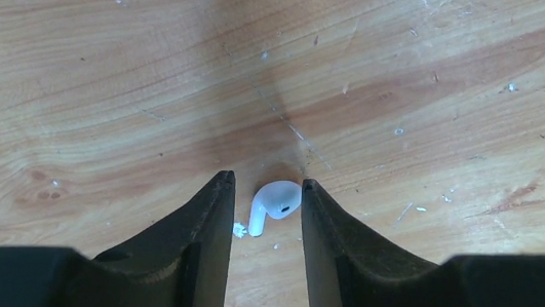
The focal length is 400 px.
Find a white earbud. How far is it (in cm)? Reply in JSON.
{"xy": [277, 198], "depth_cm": 16.2}
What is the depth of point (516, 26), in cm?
12.4
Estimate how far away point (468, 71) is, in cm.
13.3
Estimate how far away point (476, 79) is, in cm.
13.4
